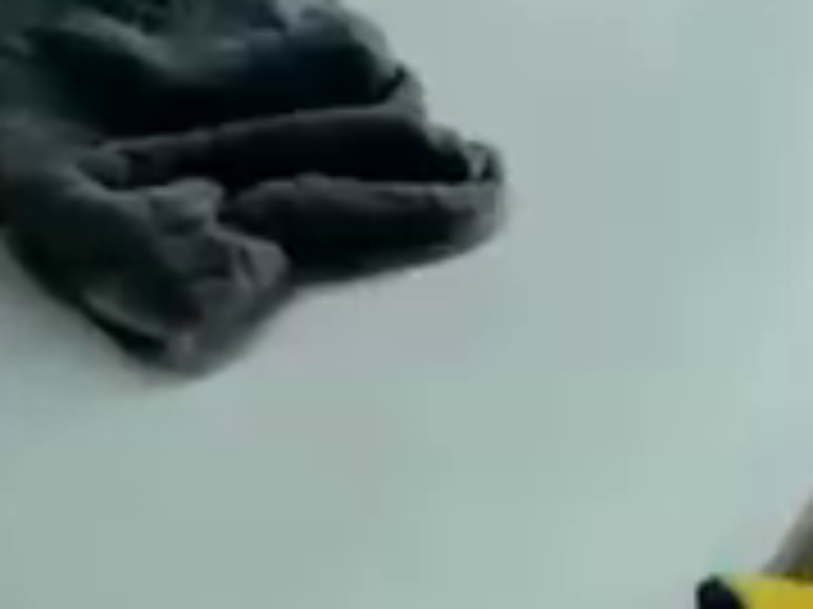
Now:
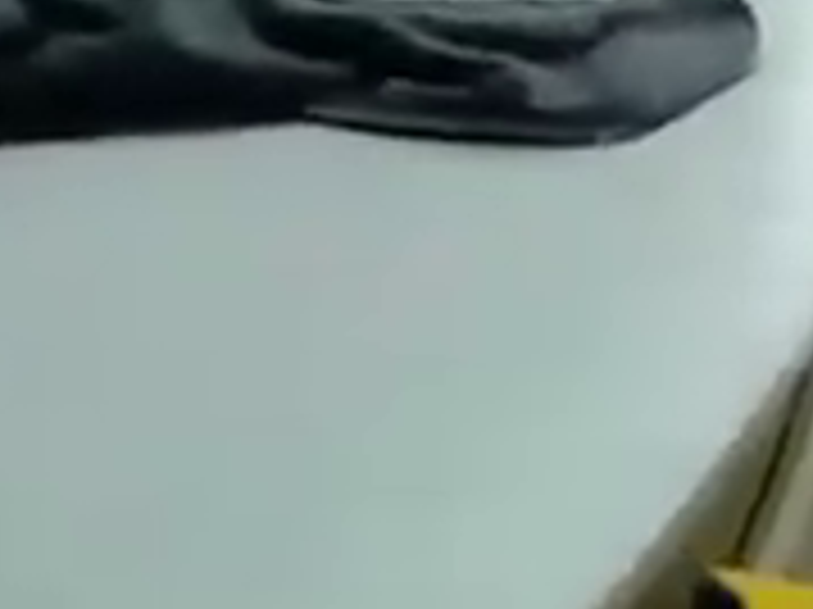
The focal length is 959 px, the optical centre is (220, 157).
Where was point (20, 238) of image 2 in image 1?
hidden
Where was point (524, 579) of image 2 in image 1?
[657, 598]
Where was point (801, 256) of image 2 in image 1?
out of view
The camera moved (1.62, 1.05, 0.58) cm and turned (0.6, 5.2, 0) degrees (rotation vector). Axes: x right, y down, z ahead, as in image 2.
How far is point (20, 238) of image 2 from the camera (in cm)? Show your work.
In image 1: hidden, so can't triangulate
Depth ≈ 34.7 cm
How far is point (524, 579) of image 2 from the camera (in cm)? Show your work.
In image 1: (657, 598)
Lens distortion: too large to triangulate
Depth ≈ 18.7 cm
